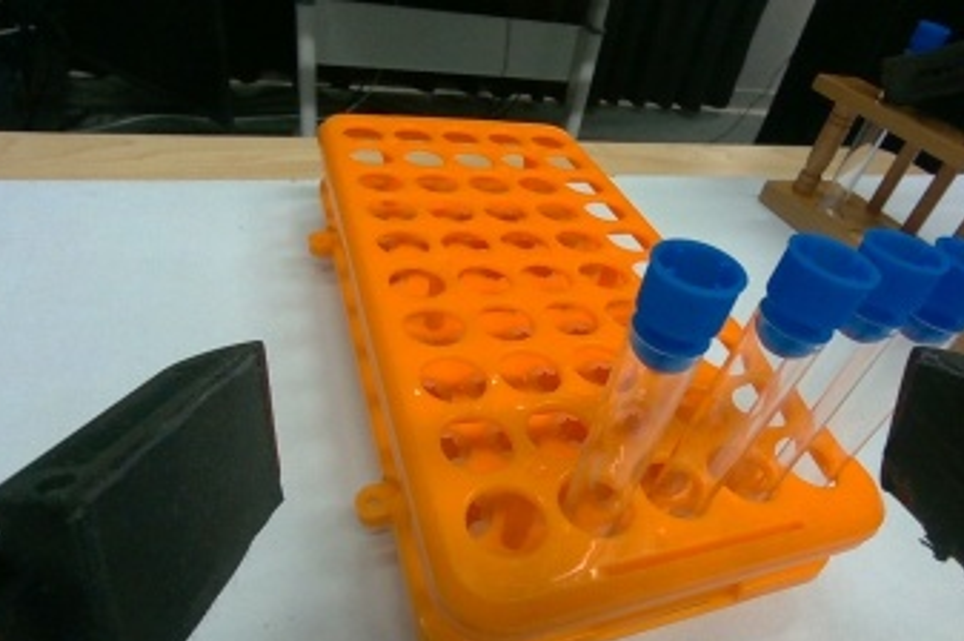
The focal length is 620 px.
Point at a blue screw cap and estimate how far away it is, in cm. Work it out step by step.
Position in the image: (911, 264)
Edge pixels: (856, 340), (914, 238)
Apparent span = sqrt((914 - 856)^2 + (340 - 238)^2) = 117 px
True span: about 2.3 cm
Depth = focal length * true span / apparent span = 620 * 2.3 / 117 = 12.2 cm
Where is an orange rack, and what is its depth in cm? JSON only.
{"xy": [484, 238], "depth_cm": 22.9}
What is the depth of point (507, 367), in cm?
18.0
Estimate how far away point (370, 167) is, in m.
0.252
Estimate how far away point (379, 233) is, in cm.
21.6
